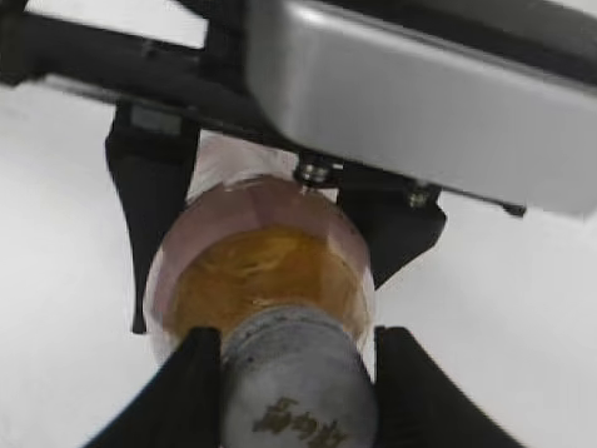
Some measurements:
How far away from the fingertips is the light-grey cap at pixel 297,416? (in inches)

0.6

